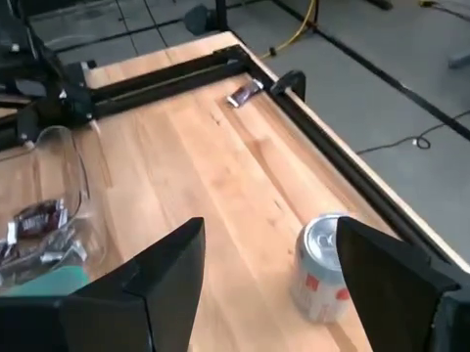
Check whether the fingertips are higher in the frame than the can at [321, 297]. yes
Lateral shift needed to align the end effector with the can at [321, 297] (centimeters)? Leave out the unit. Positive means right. +5.5
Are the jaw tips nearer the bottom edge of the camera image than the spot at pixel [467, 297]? no
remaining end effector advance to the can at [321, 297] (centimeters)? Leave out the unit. 12.6
